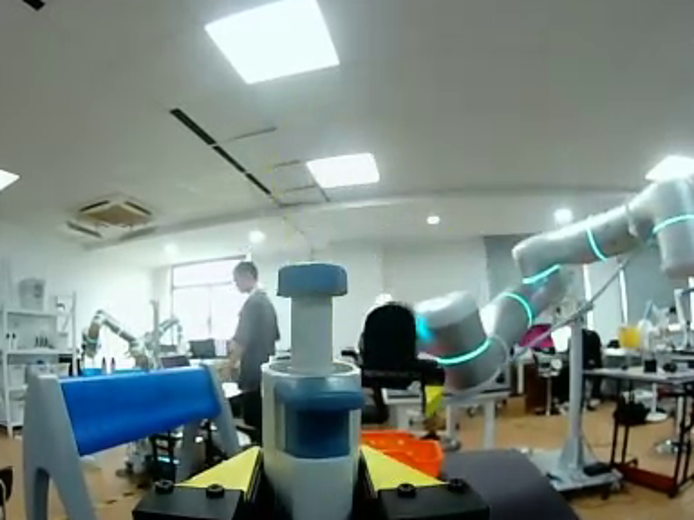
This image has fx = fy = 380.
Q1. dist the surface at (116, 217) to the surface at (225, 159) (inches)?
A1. 73.7

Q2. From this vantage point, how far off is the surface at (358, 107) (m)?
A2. 2.641

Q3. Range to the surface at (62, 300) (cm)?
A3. 399.1

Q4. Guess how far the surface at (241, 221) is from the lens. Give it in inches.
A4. 177.0

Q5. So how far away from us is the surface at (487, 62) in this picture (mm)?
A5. 2113

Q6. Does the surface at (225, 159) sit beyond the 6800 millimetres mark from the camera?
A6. no

